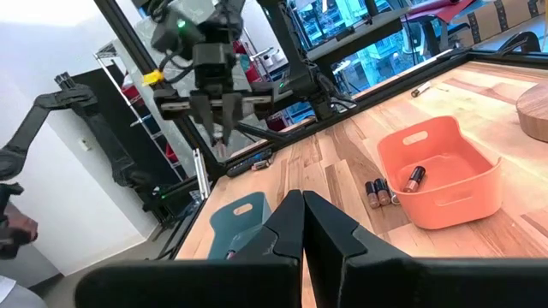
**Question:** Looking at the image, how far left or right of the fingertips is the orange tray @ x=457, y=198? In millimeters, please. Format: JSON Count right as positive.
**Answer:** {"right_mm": 157}

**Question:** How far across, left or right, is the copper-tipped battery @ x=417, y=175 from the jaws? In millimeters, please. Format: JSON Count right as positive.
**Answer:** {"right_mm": 173}

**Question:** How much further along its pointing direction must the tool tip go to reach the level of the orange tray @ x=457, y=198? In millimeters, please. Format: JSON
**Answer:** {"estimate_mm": 130}

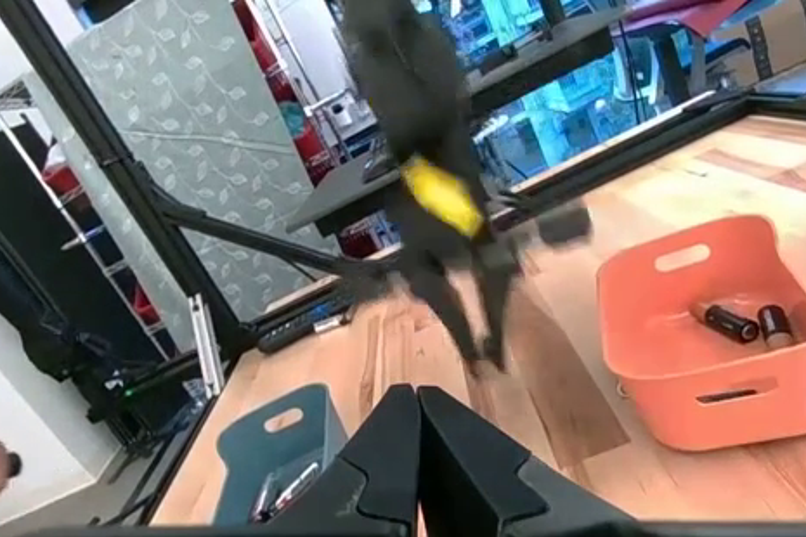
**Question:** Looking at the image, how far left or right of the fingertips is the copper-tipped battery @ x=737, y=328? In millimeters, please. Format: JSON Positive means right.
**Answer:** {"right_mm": 212}

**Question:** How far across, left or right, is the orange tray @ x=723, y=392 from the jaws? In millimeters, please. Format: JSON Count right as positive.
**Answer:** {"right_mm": 154}

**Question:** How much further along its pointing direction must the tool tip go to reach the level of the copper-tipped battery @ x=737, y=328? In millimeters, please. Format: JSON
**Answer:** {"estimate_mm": 215}

